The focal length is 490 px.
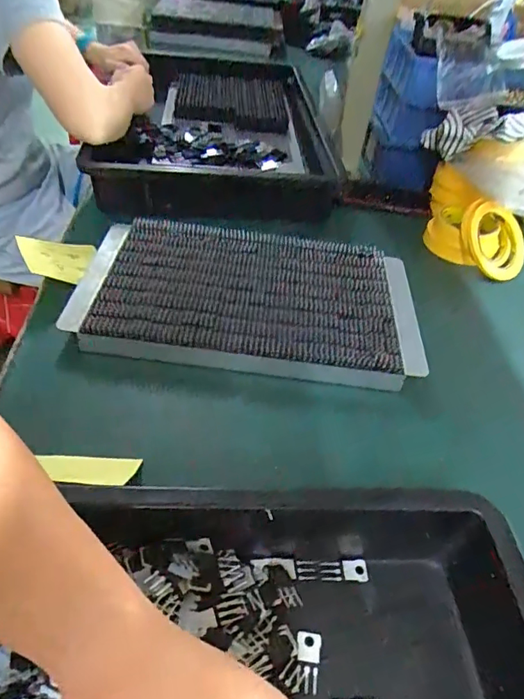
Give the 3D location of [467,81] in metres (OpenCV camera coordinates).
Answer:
(0.316, -0.413, 0.781)

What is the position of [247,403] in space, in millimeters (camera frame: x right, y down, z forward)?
(-15, 56, 506)

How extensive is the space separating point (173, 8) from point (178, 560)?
2082mm

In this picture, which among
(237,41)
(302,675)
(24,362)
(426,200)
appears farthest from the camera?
(237,41)

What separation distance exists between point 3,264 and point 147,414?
60.5 cm

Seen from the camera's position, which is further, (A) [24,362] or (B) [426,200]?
(B) [426,200]

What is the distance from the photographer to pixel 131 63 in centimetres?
91.7

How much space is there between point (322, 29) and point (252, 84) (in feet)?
2.87

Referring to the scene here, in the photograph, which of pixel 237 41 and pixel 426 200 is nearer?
pixel 426 200

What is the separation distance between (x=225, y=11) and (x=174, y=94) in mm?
1062

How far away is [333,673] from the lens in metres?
0.31

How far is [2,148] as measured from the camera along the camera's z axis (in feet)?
2.75

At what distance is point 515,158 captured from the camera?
0.74 m

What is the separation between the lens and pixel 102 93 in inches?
30.33

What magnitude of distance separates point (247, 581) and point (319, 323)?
0.951 ft

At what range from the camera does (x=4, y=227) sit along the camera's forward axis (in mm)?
887

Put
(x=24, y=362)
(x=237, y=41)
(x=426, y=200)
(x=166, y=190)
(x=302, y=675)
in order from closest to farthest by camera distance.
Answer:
(x=302, y=675) → (x=24, y=362) → (x=166, y=190) → (x=426, y=200) → (x=237, y=41)

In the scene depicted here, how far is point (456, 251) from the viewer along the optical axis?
713 mm

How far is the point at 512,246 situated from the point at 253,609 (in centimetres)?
64.7

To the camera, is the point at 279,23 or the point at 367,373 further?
the point at 279,23

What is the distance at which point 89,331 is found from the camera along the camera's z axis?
0.48 metres

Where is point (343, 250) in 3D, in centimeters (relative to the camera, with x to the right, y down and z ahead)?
(10.5, -12.8, 64.5)

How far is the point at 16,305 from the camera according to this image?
98.7 centimetres
